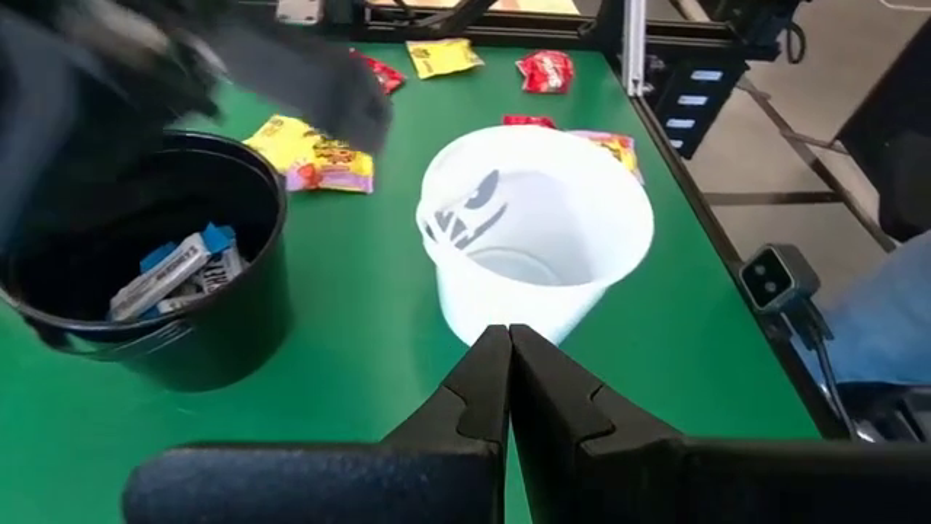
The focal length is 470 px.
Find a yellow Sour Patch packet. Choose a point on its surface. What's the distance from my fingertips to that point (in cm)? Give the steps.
Where the fingertips would meet: pixel (512, 348), depth ≈ 11.0 cm
Yellow Sour Patch packet: pixel (441, 57), depth ≈ 59.5 cm
Ahead = object depth - fingertip depth = 59.5 - 11.0 = 48.5 cm
Right of the fingertips ≈ -4.5 cm
Down from the fingertips ≈ -28.3 cm
Total distance = √(ahead² + right² + down²) = √(48.5² + (-4.5)² + (-28.3)²) = 56.3 cm
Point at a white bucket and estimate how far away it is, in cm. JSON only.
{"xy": [534, 213], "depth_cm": 38.8}
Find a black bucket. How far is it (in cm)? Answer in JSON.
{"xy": [201, 182], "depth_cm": 32.3}
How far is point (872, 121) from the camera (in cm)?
190.4
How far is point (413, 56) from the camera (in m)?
0.593
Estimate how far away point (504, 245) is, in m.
0.412
